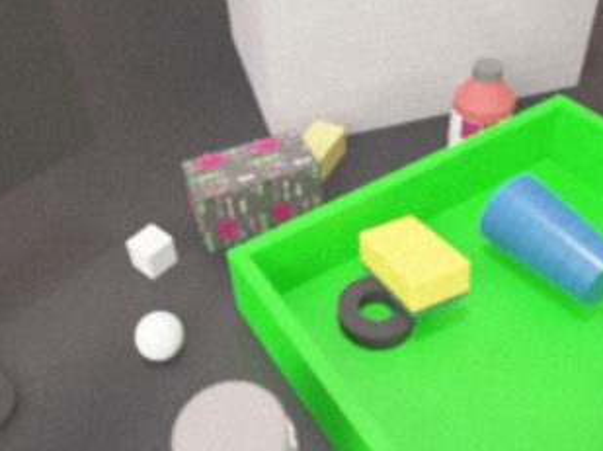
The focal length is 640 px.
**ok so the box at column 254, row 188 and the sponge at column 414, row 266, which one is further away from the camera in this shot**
box

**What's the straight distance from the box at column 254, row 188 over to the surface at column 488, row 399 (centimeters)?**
27.8

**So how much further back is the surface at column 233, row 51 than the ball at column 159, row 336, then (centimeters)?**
40.8

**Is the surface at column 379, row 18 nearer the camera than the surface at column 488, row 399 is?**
No

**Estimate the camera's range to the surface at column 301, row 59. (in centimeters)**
69.9

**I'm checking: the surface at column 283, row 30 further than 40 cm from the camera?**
Yes

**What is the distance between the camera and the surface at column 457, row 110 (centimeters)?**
67.3

